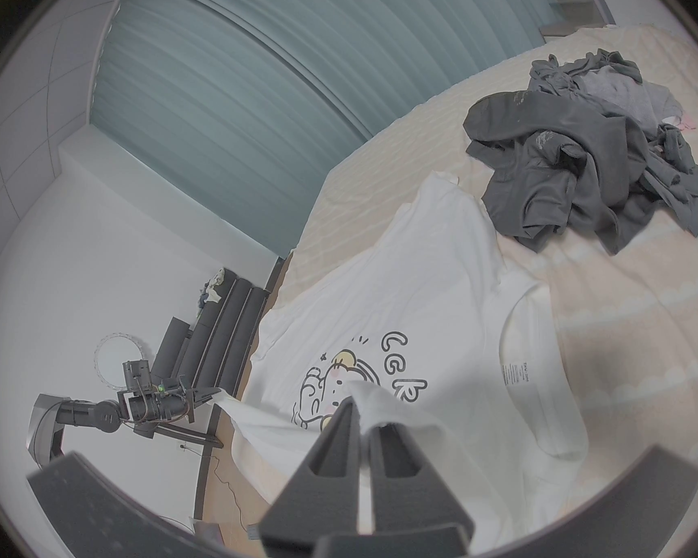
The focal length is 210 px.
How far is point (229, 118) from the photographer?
119.8 centimetres

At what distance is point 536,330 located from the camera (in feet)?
0.507

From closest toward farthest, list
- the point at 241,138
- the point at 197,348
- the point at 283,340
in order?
1. the point at 283,340
2. the point at 241,138
3. the point at 197,348

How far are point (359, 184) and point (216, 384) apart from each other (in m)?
1.856

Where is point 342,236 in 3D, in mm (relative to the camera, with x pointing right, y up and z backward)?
(-18, 120, -594)

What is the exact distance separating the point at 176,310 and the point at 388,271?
2064 mm

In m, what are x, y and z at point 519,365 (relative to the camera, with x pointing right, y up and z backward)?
(0.165, -0.083, -0.156)

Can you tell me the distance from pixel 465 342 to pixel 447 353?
0.078ft

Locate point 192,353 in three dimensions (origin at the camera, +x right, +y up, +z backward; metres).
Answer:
(-1.292, -0.600, -1.437)

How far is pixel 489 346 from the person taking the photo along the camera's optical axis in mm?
182

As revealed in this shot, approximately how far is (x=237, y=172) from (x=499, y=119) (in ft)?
6.232

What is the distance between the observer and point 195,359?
1.442 metres

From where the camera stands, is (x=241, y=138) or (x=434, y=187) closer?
(x=434, y=187)

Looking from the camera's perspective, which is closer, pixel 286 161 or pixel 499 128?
pixel 499 128

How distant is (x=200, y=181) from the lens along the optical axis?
5.327 ft

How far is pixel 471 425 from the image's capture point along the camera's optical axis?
147mm

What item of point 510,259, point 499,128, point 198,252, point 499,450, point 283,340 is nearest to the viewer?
point 499,450

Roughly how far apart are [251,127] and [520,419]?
187.8cm

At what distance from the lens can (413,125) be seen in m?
0.714

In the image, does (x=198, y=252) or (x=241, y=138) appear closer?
(x=241, y=138)

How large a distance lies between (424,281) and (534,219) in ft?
0.539

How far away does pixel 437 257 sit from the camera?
0.977 feet

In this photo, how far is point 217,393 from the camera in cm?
39.8
